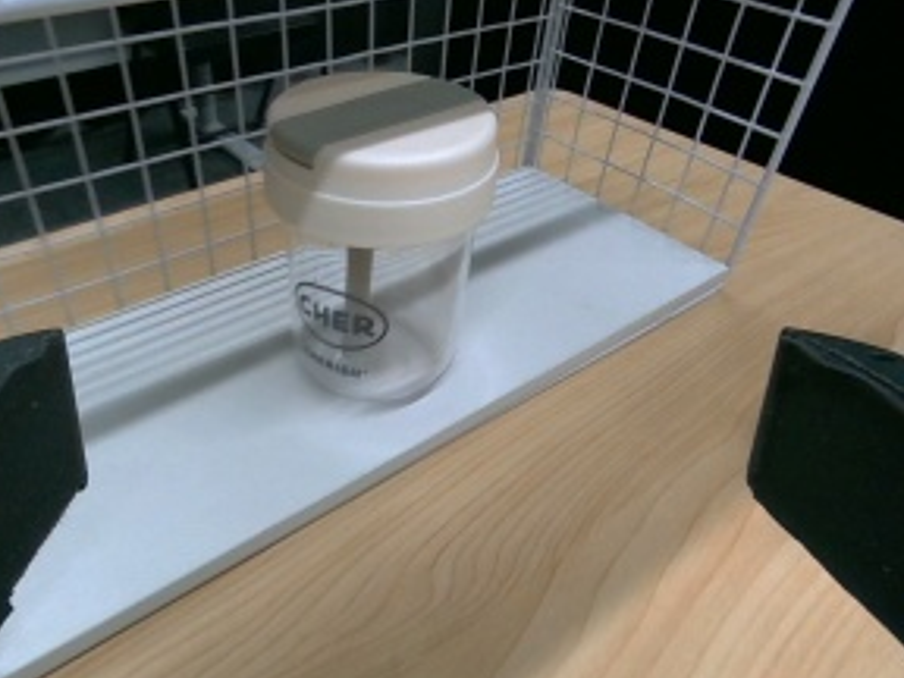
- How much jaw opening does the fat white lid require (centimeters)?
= 7.6
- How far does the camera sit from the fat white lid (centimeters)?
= 21.4
